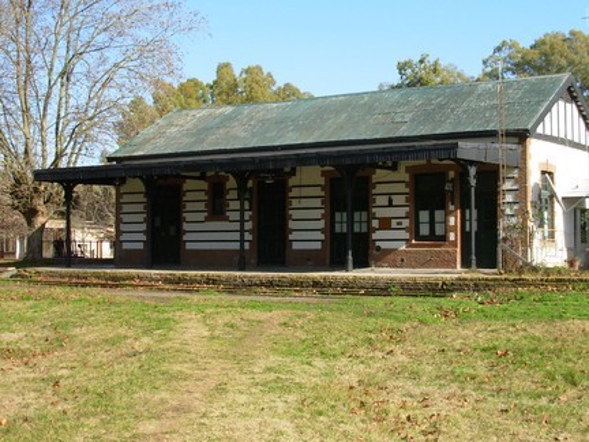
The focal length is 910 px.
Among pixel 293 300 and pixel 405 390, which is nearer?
pixel 405 390

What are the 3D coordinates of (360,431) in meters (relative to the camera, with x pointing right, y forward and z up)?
(0.61, 8.33, -1.92)

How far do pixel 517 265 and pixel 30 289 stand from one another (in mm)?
11755

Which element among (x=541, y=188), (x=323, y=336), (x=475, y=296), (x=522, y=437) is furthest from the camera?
(x=541, y=188)

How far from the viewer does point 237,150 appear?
29216mm

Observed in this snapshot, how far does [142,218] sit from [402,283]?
47.5ft

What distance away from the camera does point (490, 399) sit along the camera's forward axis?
9.30m

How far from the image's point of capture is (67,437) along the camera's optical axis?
27.8 feet

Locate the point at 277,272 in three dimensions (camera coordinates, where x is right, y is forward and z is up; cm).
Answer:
(-45, 2428, -136)

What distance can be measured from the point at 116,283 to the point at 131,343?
33.2ft

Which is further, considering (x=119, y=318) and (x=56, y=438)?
(x=119, y=318)

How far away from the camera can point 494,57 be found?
203 ft

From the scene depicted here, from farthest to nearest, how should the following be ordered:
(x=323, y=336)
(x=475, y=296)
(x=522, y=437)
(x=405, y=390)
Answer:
(x=475, y=296) > (x=323, y=336) > (x=405, y=390) > (x=522, y=437)

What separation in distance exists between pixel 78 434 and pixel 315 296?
10217 mm

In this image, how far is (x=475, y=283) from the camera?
17494 millimetres

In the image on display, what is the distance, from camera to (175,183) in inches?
1174

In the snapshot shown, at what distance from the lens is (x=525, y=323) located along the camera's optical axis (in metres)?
12.6

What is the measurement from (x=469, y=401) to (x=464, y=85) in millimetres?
20129

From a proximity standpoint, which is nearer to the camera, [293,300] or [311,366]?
[311,366]

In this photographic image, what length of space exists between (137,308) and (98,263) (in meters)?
18.0

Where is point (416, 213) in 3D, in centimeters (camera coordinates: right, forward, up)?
(337, 2500, 21)

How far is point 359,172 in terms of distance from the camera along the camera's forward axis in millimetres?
25984

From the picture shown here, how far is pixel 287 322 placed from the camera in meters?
13.9
